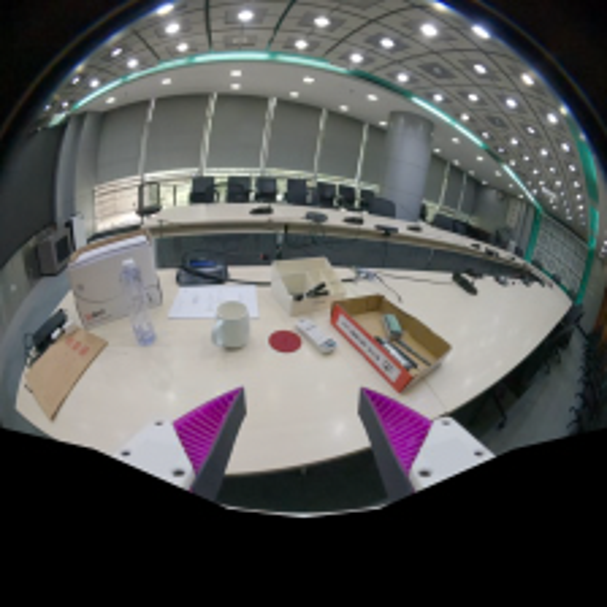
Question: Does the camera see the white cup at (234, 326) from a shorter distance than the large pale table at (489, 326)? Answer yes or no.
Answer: Yes

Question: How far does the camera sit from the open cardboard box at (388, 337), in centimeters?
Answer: About 70.4 centimeters.

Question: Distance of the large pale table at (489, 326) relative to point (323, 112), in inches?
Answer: 230.0 inches or so.

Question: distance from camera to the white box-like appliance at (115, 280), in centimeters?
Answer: Close to 52.5 centimeters.

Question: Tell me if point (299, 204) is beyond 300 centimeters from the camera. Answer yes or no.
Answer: Yes

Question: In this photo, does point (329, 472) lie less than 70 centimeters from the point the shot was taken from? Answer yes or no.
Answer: No

